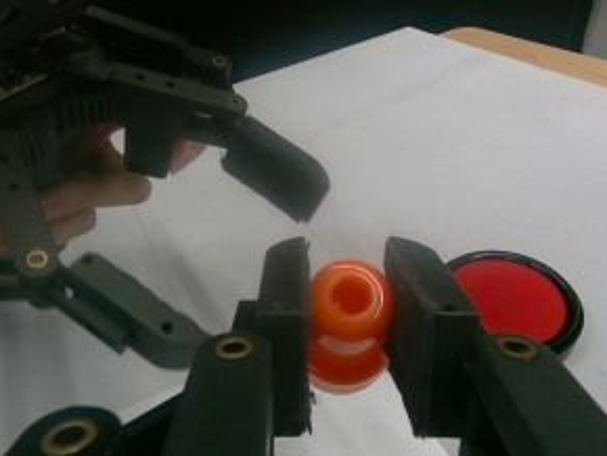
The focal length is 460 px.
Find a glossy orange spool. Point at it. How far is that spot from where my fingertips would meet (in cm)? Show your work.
Where the fingertips would meet: at (342, 277), depth ≈ 11.2 cm
Glossy orange spool: at (352, 298), depth ≈ 9.4 cm
Ahead = object depth − fingertip depth = 9.4 − 11.2 = -1.8 cm
Right of the fingertips ≈ 0.1 cm
Down from the fingertips ≈ 0.3 cm
Total distance = √(ahead² + right² + down²) = √((-1.8)² + 0.1² + 0.3²) = 1.8 cm
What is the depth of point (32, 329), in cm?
25.8
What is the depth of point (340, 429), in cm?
19.0
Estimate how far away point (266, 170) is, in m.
0.163
